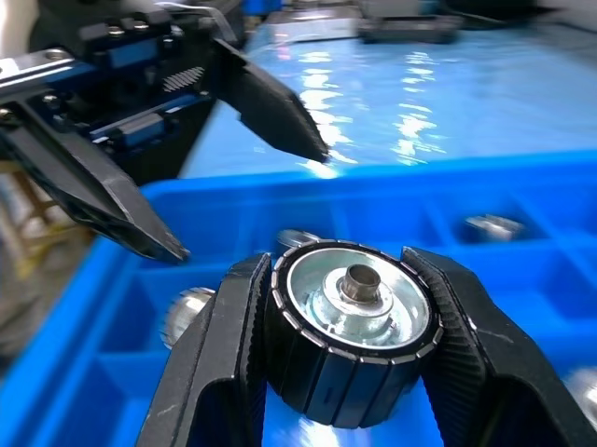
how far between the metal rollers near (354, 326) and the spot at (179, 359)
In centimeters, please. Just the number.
3
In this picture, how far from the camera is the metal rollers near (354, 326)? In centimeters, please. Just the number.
7
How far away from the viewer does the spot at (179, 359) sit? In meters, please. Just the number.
0.06
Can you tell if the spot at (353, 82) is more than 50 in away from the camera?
no
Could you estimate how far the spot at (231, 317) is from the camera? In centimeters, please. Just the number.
7
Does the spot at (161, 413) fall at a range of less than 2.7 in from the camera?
yes
